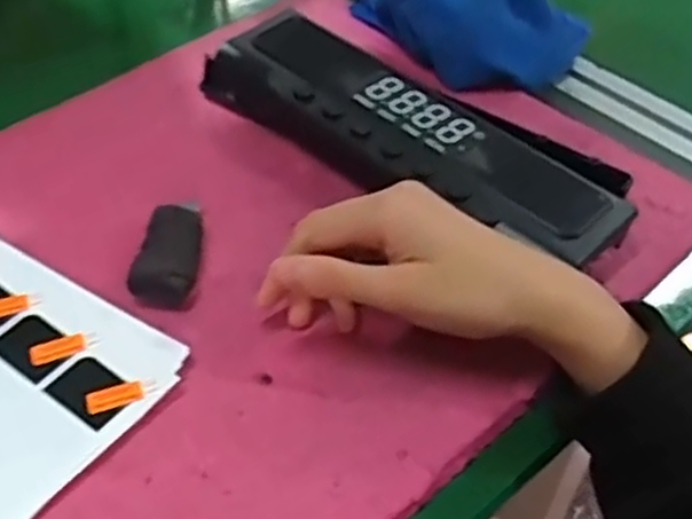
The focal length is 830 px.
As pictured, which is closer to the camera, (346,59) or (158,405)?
(158,405)

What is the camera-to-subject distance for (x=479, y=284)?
13.22 inches

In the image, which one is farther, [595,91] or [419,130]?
[595,91]

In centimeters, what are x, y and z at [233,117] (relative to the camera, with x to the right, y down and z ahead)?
(-6.5, -8.2, 48.5)

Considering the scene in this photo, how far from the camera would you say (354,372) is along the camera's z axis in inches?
14.60

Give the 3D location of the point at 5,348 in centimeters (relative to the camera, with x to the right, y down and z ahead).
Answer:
(-15.2, 4.0, 36.7)

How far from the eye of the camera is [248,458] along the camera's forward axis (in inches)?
13.33

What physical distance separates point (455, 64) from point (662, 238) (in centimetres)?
16.5

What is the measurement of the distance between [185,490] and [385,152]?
20.4cm

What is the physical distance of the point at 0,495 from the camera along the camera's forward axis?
32.0cm

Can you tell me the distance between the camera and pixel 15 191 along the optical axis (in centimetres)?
44.5

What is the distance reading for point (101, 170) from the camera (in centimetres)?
46.0

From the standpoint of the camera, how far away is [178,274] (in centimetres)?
38.6

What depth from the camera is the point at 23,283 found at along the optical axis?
1.284 ft

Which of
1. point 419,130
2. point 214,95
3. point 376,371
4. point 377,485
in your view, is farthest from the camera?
point 214,95

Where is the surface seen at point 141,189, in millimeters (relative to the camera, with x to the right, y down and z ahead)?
(-111, -38, 451)

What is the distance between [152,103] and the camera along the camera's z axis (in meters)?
0.490

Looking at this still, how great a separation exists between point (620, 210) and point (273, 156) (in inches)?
7.35

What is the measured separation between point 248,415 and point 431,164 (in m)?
0.160

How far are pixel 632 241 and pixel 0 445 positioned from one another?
1.030 ft

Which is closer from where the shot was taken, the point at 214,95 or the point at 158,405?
the point at 158,405

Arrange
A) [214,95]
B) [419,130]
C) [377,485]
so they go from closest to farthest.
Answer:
[377,485] → [419,130] → [214,95]

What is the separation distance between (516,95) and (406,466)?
0.260m
